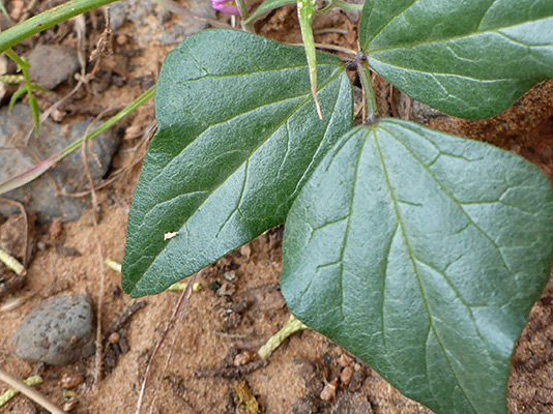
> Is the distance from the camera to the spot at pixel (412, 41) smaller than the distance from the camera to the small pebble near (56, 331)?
yes
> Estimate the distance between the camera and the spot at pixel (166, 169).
12.7 centimeters
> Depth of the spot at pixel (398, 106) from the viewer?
15.7 centimeters
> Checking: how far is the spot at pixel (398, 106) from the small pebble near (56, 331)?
8.0 centimeters
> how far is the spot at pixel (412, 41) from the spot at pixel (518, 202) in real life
2.9 centimeters
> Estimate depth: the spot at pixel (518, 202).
11.2 centimeters
